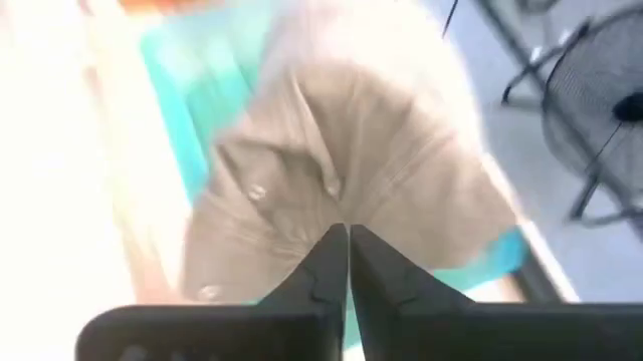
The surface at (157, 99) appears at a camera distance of 28.8 cm.
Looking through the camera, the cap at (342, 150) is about 19.3 cm away.
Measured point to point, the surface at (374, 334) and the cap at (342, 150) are 12.9 cm apart.
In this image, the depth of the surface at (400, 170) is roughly 18.2 cm.
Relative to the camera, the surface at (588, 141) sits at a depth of 109.2 cm.
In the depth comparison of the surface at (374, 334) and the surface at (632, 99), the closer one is the surface at (374, 334).
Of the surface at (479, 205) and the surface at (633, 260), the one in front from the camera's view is the surface at (479, 205).
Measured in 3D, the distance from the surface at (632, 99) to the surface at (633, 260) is 62.0 cm.
